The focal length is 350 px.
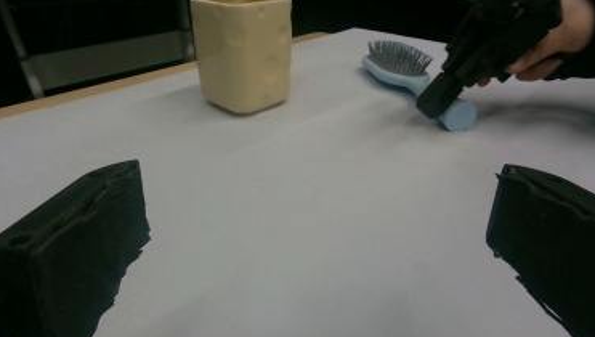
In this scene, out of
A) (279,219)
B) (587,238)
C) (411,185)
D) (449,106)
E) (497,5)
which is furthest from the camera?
(449,106)

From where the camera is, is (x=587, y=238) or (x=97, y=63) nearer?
(x=587, y=238)

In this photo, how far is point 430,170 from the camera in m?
0.290

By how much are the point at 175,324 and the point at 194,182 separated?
0.122 m

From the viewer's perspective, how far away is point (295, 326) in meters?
0.171

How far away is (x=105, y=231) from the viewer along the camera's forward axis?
73 millimetres

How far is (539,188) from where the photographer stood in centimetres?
7.6

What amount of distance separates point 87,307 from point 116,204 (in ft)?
0.071

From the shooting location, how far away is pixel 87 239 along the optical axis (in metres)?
0.067

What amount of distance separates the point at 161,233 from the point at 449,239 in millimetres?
184

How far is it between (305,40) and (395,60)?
0.245 m

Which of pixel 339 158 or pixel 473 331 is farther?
pixel 339 158

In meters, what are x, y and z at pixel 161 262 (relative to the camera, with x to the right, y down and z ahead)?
(-0.080, 0.055, 0.202)

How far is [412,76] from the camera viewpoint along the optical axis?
1.402 ft

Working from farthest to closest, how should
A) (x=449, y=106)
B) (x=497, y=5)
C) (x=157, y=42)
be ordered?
(x=157, y=42), (x=449, y=106), (x=497, y=5)

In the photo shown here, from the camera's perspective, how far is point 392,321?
0.573ft

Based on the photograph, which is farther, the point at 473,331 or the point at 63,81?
the point at 63,81

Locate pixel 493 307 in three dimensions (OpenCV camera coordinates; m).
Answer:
(0.101, 0.072, 0.183)

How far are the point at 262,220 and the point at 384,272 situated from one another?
84mm

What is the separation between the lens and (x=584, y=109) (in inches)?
15.73

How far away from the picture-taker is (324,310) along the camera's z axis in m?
0.179

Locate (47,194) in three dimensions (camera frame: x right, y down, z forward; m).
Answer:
(-0.188, 0.020, 0.253)

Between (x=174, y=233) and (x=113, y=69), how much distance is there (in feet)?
5.796
